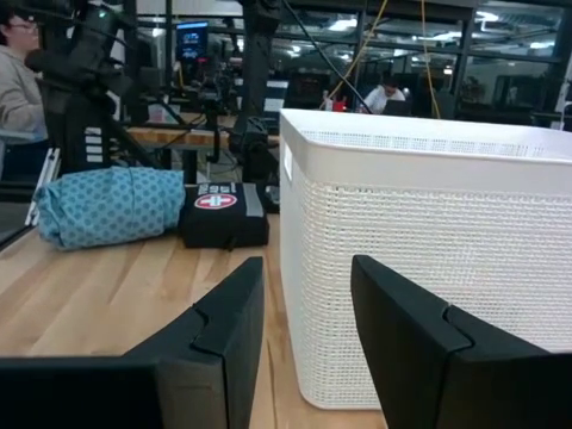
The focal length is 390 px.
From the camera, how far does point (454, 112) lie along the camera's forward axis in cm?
465.4

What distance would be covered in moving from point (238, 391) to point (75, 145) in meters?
0.737

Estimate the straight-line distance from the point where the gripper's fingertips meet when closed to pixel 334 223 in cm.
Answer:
13.1

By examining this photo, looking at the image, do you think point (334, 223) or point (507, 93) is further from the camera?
point (507, 93)

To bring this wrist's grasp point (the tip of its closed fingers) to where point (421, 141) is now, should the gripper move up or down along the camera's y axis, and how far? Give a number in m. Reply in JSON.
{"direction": "up", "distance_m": 0.114}

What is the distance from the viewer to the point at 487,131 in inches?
20.26

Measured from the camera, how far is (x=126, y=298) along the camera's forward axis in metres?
0.450

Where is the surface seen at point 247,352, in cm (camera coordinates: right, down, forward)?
(-0.8, 2.7, 7.7)

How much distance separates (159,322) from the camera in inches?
16.10

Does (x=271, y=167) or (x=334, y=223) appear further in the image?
(x=271, y=167)

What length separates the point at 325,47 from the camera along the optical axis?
169.95 inches

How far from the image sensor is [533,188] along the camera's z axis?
23.2 centimetres

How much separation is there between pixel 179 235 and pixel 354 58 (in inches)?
165.98

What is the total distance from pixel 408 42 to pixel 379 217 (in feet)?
15.760

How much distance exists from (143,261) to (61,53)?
336mm

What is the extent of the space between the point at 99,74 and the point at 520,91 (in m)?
5.265

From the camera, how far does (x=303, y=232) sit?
263 millimetres

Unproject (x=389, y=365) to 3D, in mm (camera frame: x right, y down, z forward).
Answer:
(22, 31, 81)

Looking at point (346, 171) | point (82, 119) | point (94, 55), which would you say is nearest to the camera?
point (346, 171)

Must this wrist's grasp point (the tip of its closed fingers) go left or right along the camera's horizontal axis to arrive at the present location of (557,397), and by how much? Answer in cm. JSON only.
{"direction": "right", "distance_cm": 1.9}

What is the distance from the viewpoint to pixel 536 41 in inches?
177.13

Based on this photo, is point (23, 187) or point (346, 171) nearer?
point (346, 171)

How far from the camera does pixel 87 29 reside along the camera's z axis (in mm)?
555

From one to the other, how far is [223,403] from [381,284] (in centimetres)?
4.3

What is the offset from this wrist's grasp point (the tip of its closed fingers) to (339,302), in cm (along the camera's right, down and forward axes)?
(2.7, 4.1, 15.1)

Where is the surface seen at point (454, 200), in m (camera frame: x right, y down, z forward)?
(0.100, -0.008, 0.232)

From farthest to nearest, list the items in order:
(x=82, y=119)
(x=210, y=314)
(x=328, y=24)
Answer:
(x=328, y=24), (x=82, y=119), (x=210, y=314)
